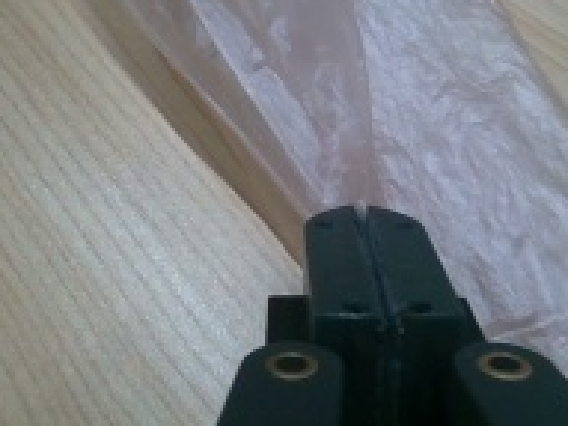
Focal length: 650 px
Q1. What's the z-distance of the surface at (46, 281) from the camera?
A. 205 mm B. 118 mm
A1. B

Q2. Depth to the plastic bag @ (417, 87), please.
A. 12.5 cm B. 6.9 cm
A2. A

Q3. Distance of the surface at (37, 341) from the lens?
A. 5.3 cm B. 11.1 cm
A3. B

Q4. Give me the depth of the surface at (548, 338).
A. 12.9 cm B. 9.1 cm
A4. B

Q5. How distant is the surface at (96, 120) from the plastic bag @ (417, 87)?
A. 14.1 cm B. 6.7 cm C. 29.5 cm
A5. B

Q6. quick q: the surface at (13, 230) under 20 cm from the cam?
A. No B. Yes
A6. B

